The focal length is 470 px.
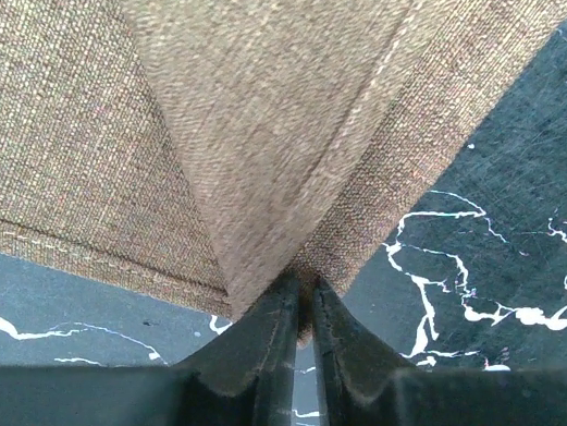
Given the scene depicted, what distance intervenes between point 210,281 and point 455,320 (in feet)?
0.319

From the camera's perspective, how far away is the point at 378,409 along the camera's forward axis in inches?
1.60

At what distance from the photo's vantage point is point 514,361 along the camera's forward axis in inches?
7.76

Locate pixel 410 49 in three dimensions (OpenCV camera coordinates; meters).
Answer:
(0.030, -0.038, 0.109)

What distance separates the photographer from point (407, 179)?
0.127 m

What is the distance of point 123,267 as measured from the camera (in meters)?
0.139

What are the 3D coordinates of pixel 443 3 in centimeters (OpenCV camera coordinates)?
(3.6, -4.7, 10.5)

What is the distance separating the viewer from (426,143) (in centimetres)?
12.2

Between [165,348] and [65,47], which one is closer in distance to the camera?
[65,47]

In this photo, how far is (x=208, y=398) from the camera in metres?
0.041

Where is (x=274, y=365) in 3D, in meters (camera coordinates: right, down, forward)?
(-0.002, 0.031, 0.094)

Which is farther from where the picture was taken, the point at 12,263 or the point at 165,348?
the point at 165,348

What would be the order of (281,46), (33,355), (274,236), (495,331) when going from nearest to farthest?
(281,46) < (274,236) < (33,355) < (495,331)

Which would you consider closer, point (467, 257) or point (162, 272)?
point (162, 272)

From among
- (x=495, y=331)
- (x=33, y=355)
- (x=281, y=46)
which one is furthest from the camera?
(x=495, y=331)

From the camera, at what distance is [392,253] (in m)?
0.157

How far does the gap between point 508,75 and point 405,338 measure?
0.351ft

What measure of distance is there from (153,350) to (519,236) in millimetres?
135

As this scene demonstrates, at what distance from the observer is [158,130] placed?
122 mm

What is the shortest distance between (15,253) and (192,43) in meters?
0.075

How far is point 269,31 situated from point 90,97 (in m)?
0.046

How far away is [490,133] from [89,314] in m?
0.138

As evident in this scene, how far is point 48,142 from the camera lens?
12.1 centimetres
